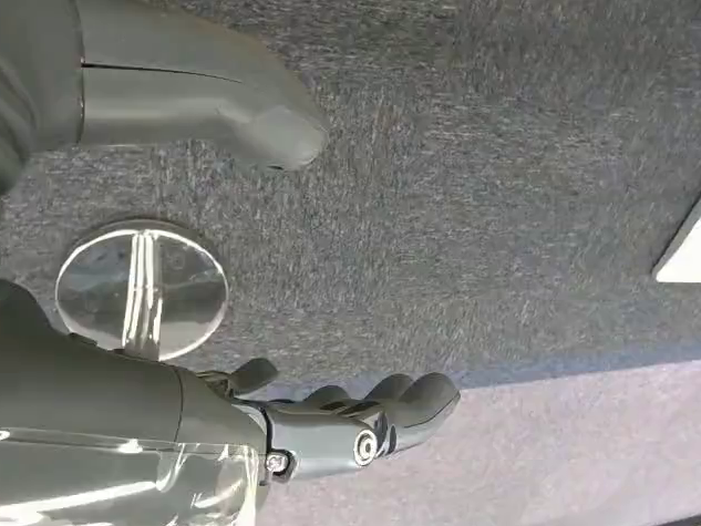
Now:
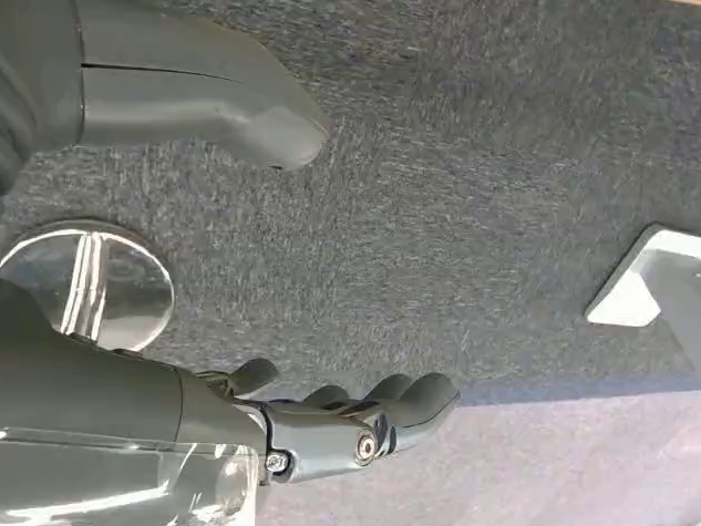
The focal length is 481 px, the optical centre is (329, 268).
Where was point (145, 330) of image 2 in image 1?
[203, 325]
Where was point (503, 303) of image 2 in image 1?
[563, 269]
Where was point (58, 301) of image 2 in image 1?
[117, 302]
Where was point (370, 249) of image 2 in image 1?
[419, 224]
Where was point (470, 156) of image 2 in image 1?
[516, 116]
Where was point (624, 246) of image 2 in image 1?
[692, 196]
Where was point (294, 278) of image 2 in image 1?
[344, 261]
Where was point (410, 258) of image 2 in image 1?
[461, 230]
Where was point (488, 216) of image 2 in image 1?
[541, 178]
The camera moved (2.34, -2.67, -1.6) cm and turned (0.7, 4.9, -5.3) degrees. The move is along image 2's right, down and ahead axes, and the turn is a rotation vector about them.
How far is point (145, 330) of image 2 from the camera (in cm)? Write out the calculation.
In image 1: (203, 325)
Lens distortion: small
Corrected for the turn = (203, 325) rotated by (-0.7, -4.9, 5.3) degrees = (153, 318)
Shift in y = 318 - 330 = -12 px
Pixels from centre = 318 - 268 = 50 px
Depth = (focal length × move down - pixels from centre × move ahead) / shift = (481 × (-2.67) - 50 × (-1.6)) / (-12) = (-1284.27 - (-80)) / (-12) = -1204.27 / (-12) = 100.4 cm
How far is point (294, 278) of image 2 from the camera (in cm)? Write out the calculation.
In image 1: (344, 261)
Lens distortion: small
Corrected for the turn = (344, 261) rotated by (-0.7, -4.9, 5.3) degrees = (303, 266)
Shift in y = 266 - 278 = -12 px
Pixels from centre = 266 - 268 = -2 px
Depth = (focal length × move down - pixels from centre × move ahead) / shift = (481 × (-2.67) - (-2) × (-1.6)) / (-12) = (-1284.27 - 3.2) / (-12) = -1287.47 / (-12) = 107.3 cm
